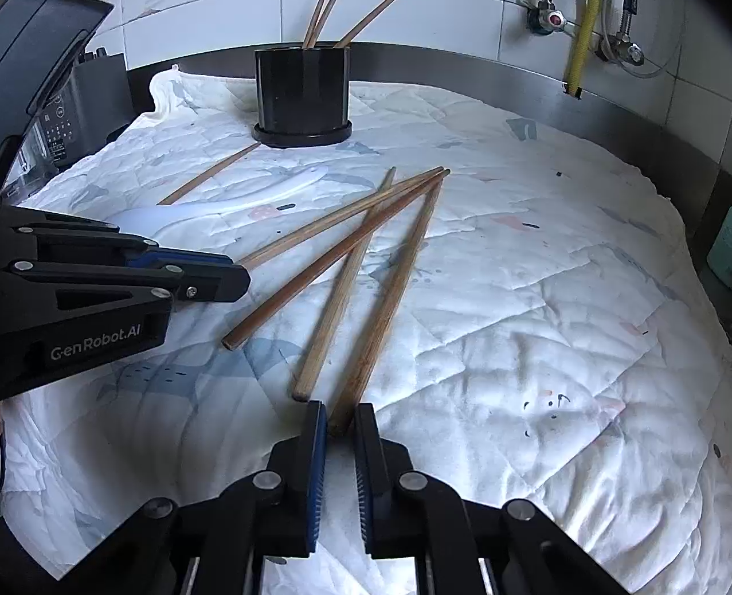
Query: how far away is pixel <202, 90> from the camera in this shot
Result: 0.456 m
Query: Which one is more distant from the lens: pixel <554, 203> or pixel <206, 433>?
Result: pixel <554, 203>
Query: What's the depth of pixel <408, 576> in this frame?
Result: 0.094 m
